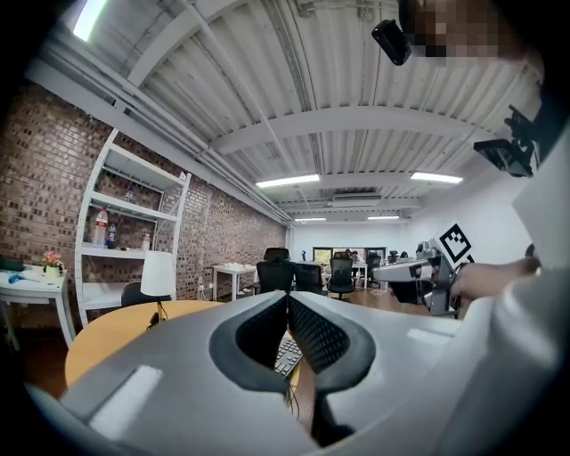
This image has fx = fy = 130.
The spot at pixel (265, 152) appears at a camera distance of 2.42 m.
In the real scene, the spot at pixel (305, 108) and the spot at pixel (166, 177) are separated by 1.91 m, point to point.
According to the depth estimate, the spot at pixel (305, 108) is 1.45 m from the camera.
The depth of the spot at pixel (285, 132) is 1.58 m.
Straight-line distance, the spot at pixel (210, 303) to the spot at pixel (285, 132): 2.06 m.
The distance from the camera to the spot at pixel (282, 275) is 1.68 m.
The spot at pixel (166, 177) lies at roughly 1.11 m from the camera.
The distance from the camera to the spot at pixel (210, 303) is 0.85 m.
